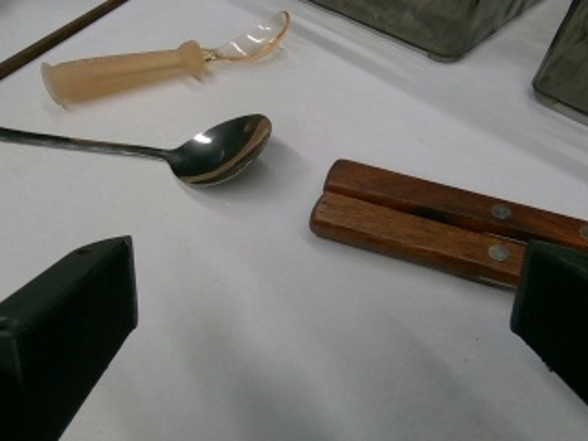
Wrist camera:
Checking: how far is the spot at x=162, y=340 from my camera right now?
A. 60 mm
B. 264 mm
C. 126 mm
C.
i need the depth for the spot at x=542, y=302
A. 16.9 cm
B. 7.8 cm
B.
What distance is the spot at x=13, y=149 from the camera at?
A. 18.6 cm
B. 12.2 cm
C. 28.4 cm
A.
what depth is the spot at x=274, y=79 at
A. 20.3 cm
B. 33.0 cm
A.
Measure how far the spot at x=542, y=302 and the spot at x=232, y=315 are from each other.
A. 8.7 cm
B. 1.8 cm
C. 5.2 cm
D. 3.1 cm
A.
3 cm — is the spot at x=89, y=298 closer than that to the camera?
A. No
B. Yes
A.
